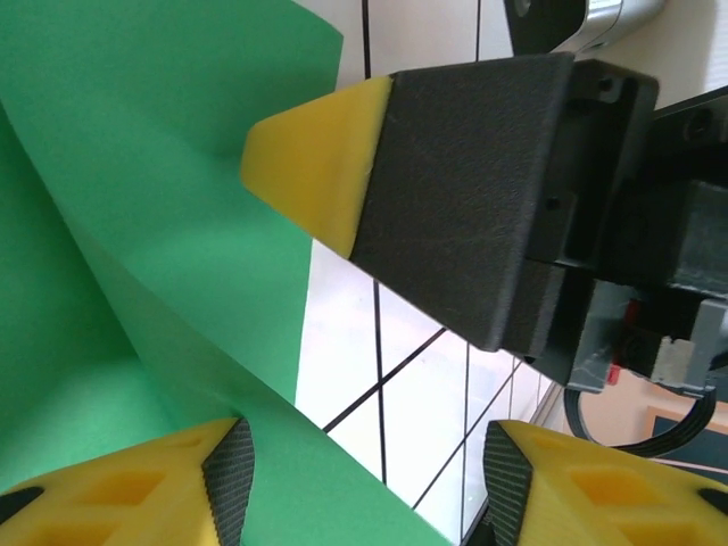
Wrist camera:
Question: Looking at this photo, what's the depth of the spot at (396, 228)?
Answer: Around 8.6 centimetres.

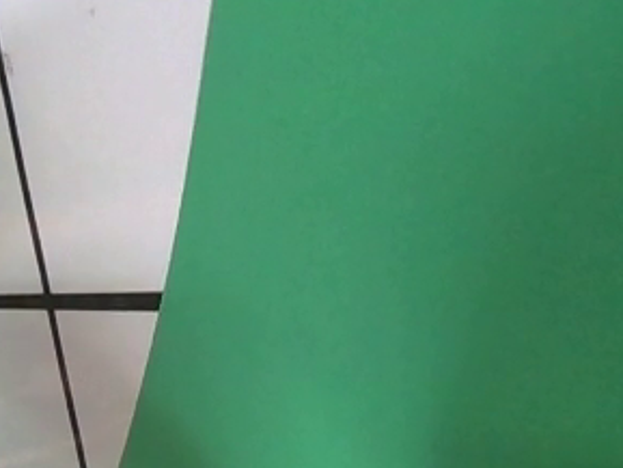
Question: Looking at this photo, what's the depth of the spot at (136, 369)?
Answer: Around 18.0 centimetres.

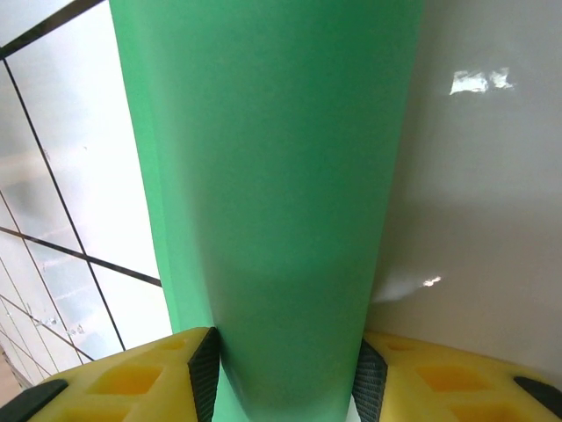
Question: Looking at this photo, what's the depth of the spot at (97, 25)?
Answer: Around 10.3 centimetres.

